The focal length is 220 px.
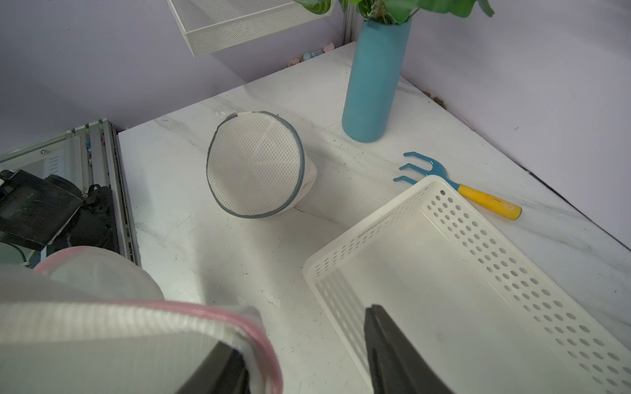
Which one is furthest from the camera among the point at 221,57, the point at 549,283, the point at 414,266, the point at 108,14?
the point at 221,57

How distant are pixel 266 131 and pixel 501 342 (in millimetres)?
436

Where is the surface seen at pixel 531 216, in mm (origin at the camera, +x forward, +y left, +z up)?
(399, -398, -41)

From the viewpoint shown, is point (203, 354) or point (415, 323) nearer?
point (203, 354)

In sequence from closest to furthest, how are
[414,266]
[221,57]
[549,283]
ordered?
[549,283]
[414,266]
[221,57]

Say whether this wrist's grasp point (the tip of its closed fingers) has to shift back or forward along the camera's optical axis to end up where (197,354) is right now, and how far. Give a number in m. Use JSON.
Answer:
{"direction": "back", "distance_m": 0.018}

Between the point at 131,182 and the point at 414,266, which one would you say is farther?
the point at 131,182

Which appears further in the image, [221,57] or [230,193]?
[221,57]

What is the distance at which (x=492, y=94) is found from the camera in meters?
0.442

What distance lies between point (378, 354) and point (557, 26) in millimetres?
515

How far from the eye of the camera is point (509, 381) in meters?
0.287

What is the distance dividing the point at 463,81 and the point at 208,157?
539 millimetres

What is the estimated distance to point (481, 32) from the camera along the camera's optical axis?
0.416 m

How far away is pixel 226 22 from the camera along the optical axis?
398 mm

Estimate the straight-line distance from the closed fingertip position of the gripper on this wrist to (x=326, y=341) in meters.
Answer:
0.267

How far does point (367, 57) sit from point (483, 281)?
377mm

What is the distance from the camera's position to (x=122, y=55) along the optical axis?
0.476 metres

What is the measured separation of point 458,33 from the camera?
0.449m

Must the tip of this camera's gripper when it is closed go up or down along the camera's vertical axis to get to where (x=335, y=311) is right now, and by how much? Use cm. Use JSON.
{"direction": "down", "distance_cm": 11.7}

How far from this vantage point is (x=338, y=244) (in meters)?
0.299

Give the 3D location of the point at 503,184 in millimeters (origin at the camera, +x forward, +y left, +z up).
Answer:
(432, -376, 14)

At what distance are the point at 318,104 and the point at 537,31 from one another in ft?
1.324

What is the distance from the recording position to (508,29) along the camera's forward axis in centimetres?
38.0

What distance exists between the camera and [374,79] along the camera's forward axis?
37.5cm

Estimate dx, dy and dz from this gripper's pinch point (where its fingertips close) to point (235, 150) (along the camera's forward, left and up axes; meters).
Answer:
(0.242, 0.116, 0.110)

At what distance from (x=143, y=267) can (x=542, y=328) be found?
0.605 metres

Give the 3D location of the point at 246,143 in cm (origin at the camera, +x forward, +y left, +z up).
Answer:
(33.4, 9.8, 6.9)
